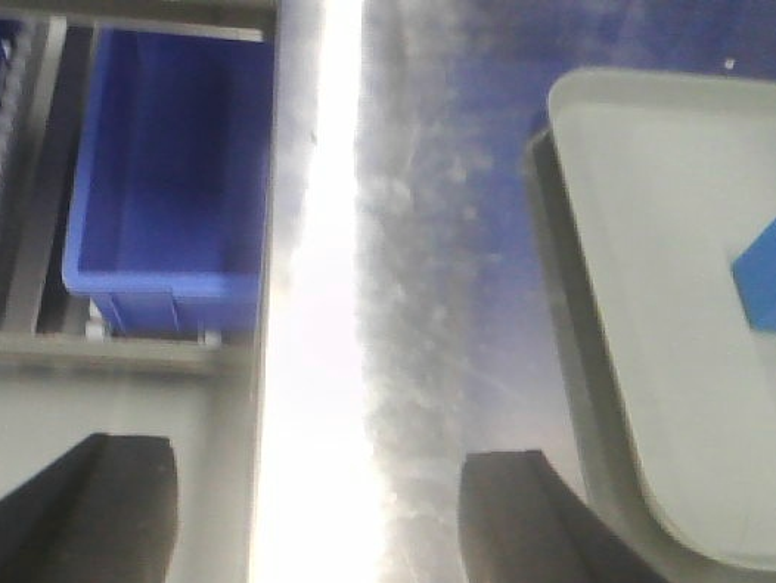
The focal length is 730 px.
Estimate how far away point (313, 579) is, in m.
0.241
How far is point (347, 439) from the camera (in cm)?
26.9
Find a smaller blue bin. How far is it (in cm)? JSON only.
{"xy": [164, 247], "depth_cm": 90.5}
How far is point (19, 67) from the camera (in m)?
1.027
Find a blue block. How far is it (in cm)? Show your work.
Pixel: (766, 269)
Edges: (765, 229), (765, 329)
Size in pixels = 329 - 229 = 100 px
Physical size ≈ 4.1 cm
Distance from the camera = focal length * physical size / size in pixels = 730 * 4.1 / 100 = 29.9 cm
